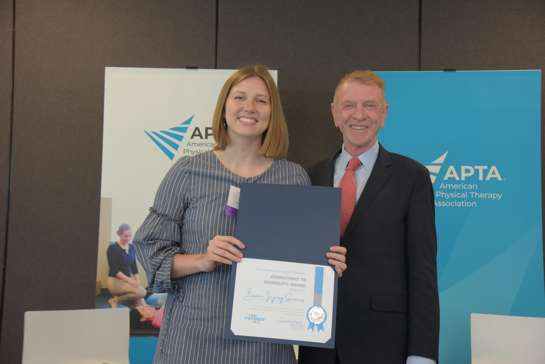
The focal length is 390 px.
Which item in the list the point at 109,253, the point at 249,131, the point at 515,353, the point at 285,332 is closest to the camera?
the point at 285,332

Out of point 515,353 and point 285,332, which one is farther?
point 515,353

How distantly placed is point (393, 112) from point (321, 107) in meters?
0.73

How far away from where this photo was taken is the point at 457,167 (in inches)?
138

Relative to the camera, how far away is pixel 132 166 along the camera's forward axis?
367 centimetres

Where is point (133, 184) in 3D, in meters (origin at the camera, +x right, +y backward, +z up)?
(-1.31, -3.65, -0.02)

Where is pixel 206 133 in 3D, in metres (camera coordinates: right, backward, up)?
(-0.63, -3.68, 0.46)

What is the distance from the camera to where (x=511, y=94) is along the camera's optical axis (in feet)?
11.5

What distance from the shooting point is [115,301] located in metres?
3.59

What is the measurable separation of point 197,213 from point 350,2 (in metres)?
3.23

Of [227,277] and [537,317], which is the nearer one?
[227,277]

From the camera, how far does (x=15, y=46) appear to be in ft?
13.1

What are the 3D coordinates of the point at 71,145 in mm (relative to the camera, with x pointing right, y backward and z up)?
(-2045, -3965, 374)

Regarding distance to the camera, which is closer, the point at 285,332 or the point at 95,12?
the point at 285,332

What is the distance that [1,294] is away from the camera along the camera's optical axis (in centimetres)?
388

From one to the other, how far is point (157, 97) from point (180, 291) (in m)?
2.55

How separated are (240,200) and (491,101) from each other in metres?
3.03

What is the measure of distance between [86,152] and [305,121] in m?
2.25

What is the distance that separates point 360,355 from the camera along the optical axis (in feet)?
5.66

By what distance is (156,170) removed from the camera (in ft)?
12.0

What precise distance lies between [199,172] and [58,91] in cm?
312

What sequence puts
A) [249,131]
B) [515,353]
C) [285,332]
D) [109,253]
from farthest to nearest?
1. [109,253]
2. [515,353]
3. [249,131]
4. [285,332]

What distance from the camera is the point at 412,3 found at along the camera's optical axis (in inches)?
153
